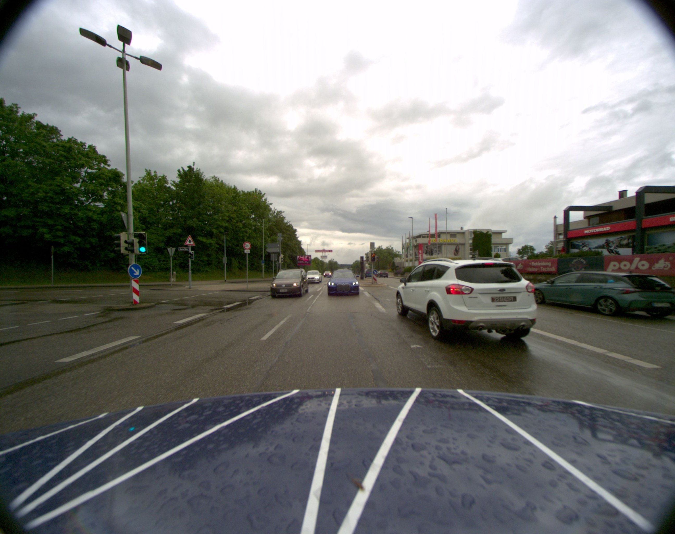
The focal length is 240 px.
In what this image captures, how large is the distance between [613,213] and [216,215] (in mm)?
52905

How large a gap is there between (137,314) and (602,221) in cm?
4923

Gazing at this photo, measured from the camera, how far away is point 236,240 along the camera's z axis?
3892 centimetres

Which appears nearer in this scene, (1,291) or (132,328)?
(132,328)

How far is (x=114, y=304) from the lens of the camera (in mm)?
11215

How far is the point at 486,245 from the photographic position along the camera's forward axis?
64917 millimetres

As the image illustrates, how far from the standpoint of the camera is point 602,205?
1236 inches

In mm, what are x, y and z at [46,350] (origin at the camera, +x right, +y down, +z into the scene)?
(-6446, 1777, 5230)

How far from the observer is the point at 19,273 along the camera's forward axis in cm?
2089

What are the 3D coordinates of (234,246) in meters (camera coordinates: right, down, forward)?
(-16.57, -3.69, 37.63)

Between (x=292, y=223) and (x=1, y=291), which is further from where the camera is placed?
(x=292, y=223)

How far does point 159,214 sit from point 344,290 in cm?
2932

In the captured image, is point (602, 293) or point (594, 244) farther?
point (594, 244)

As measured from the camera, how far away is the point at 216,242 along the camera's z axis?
3310cm

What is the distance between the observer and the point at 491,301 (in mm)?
4013

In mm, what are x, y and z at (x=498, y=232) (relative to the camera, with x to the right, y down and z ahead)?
(45659, -10683, 68030)

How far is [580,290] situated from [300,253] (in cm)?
6832

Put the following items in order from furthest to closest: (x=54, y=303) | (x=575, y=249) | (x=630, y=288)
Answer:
(x=575, y=249) → (x=54, y=303) → (x=630, y=288)

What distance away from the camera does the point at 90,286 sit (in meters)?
19.8

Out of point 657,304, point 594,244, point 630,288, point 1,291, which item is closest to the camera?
point 657,304

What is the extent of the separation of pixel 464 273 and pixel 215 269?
128ft

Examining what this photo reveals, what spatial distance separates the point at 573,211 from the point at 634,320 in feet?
108

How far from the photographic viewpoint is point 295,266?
3065 inches
